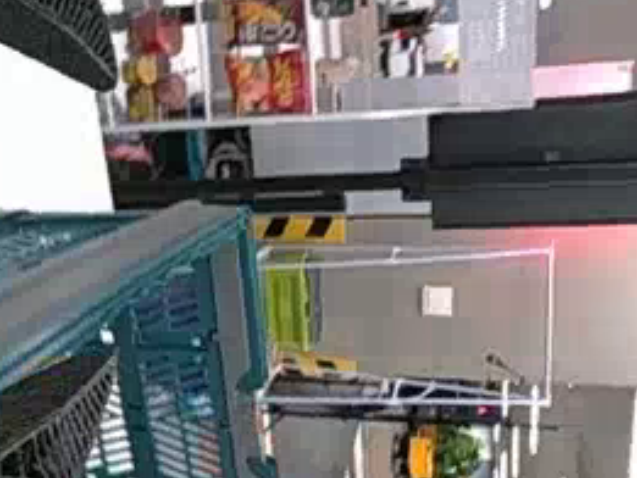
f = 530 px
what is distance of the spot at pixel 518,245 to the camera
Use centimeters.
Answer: 209.2
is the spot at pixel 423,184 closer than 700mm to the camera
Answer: No.
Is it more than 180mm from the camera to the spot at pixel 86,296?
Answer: Yes.
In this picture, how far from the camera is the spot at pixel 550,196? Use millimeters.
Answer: 1355
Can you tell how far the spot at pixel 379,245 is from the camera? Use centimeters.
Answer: 223.5
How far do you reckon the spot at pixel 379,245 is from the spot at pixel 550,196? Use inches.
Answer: 37.6
